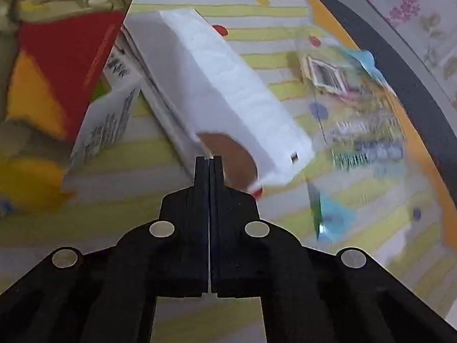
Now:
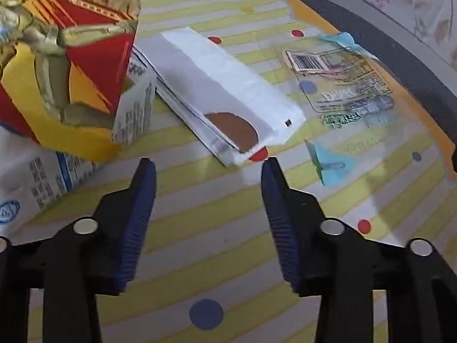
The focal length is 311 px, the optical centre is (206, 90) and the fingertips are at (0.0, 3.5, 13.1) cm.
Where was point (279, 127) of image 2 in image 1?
[283, 162]
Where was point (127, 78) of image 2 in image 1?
[101, 80]
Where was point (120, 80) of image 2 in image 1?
[90, 85]
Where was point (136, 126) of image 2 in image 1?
[106, 138]
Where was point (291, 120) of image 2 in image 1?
[298, 154]
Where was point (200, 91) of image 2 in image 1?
[195, 100]
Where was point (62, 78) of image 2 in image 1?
[3, 73]
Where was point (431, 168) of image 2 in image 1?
[428, 230]
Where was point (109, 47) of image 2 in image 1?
[85, 30]
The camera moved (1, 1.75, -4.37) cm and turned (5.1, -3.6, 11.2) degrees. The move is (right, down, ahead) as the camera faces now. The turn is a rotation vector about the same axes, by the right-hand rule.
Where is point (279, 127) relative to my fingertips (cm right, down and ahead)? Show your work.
In image 1: (283, 162)
Lens distortion: small
Without the rotation = (283, 162) rotated by (-5.1, 3.6, -11.2) degrees = (322, 174)
Parallax in y = 174 - 127 = 47 px
Pixels from centre = 174 - 90 = 84 px
Depth = (focal length * move down - pixels from centre * move ahead) / parallax = (311 * 1.75 - 84 * (-4.37)) / 47 = (544.25 - (-367.08)) / 47 = 911.33 / 47 = 19.4 cm
Right of the camera = (x - centre x) * depth / focal length = (279 - 206) * 19.4 / 311 = 4.6 cm
Down from the camera = (y - centre y) * depth / focal length = (127 - 90) * 19.4 / 311 = 2.3 cm
Offset = (right, down, depth) - fingertips = (4.6, 2.3, 19.4) - (0.0, 3.5, 13.1) = (4.6, -1.2, 6.3) cm
Would the fingertips close on that exact spot? no
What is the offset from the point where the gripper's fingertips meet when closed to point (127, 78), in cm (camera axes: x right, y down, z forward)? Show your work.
In image 1: (101, 80)
Lens distortion: small
Without the rotation = (101, 80) rotated by (-5.1, 3.6, -11.2) degrees = (125, 126)
Parallax in y = 126 - 78 = 48 px
Pixels from centre = 126 - 90 = 36 px
Depth = (focal length * move down - pixels from centre * move ahead) / parallax = (311 * 1.75 - 36 * (-4.37)) / 48 = (544.25 - (-157.32)) / 48 = 701.57 / 48 = 14.6 cm
Right of the camera = (x - centre x) * depth / focal length = (127 - 206) * 14.6 / 311 = -3.7 cm
Down from the camera = (y - centre y) * depth / focal length = (78 - 90) * 14.6 / 311 = -0.6 cm
Offset = (right, down, depth) - fingertips = (-3.7, -0.6, 14.6) - (0.0, 3.5, 13.1) = (-3.7, -4.1, 1.5) cm
Would the fingertips close on that exact spot? no
